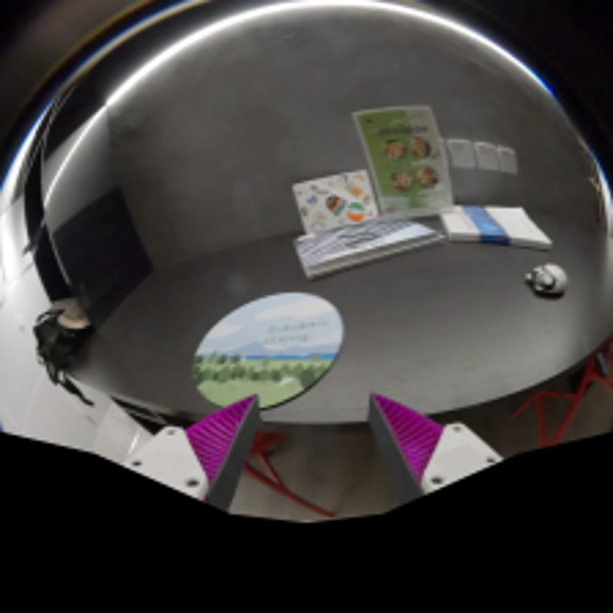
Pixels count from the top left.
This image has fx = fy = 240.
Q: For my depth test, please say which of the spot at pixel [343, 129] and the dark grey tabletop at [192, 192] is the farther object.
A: the dark grey tabletop at [192, 192]
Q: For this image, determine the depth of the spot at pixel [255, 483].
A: approx. 1050 millimetres
